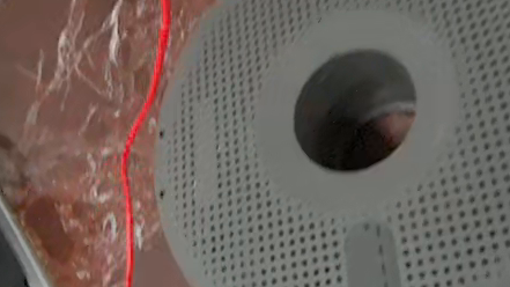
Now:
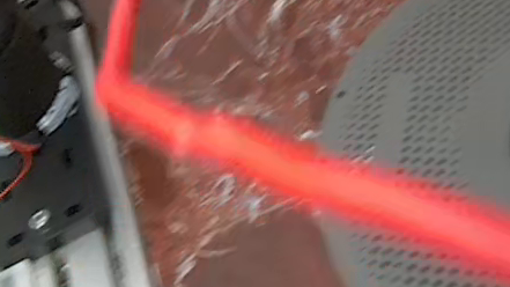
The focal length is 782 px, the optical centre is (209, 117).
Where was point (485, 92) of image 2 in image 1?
[267, 95]
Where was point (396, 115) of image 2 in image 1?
[206, 137]
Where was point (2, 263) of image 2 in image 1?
out of view
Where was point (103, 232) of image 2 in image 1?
out of view
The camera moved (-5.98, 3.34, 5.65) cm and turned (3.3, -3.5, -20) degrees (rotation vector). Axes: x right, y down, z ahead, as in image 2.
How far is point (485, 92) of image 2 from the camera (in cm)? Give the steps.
Match in image 1: (267, 95)
Lens distortion: small
With the camera's turn undone = (267, 95) rotated by (-3.3, 3.5, 20) degrees = (311, 169)
Parallax in x = 311 − 485 = -174 px
Pixels from centre = 311 − 209 = 102 px
Depth = (focal length × move right − pixels from centre × move ahead) ÷ parallax = (782 × (-5.98) − 102 × 5.65) ÷ (-174) = (-4676.36 − 576.3) ÷ (-174) = -5252.66 ÷ (-174) = 30.2 cm
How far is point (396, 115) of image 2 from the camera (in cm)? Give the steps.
Match in image 1: (206, 137)
Lens distortion: small
With the camera's turn undone = (206, 137) rotated by (-3.3, 3.5, 20) degrees = (238, 187)
Parallax in x = 238 − 396 = -158 px
Pixels from centre = 238 − 209 = 29 px
Depth = (focal length × move right − pixels from centre × move ahead) ÷ parallax = (782 × (-5.98) − 29 × 5.65) ÷ (-158) = (-4676.36 − 163.85) ÷ (-158) = -4840.21 ÷ (-158) = 30.6 cm
